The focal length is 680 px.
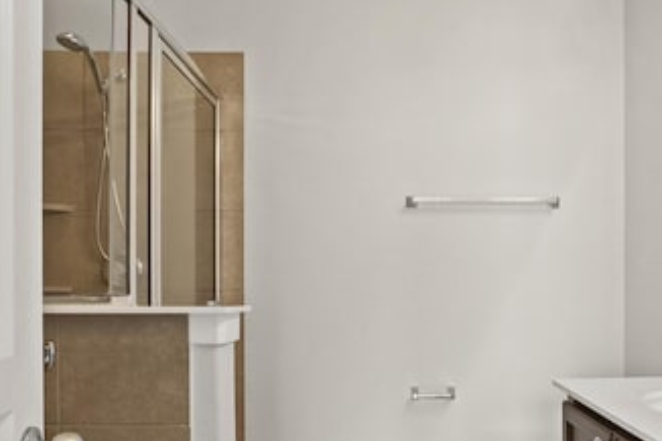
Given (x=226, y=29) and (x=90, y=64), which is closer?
(x=90, y=64)

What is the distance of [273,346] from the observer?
9.17 ft

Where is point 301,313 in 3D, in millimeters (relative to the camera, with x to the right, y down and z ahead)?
(-111, 384, 2792)

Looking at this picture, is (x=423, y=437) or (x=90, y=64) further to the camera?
(x=423, y=437)

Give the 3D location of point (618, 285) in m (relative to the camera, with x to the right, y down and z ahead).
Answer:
(1.20, 0.27, 2.68)

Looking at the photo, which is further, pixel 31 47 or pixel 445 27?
pixel 445 27

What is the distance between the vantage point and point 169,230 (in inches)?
93.3

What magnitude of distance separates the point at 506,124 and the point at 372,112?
21.7 inches

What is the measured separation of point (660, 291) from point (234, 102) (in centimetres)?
181

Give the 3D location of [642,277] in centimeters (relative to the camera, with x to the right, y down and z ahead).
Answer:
(121, 22, 249)

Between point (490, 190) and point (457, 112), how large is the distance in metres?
0.34

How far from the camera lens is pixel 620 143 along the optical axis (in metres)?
2.73

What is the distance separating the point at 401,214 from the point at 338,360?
651 mm

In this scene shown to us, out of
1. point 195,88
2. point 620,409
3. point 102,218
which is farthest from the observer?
point 195,88

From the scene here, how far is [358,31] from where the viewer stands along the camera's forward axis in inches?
113

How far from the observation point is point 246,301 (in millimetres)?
2827

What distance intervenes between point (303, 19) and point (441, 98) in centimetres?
64

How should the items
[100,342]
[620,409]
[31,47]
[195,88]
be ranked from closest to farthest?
1. [31,47]
2. [620,409]
3. [100,342]
4. [195,88]

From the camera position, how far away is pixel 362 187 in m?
2.81

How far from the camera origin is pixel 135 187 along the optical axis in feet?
7.08

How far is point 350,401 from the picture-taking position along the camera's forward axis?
2745 millimetres

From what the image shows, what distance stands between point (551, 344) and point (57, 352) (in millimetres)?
1839

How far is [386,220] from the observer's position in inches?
110
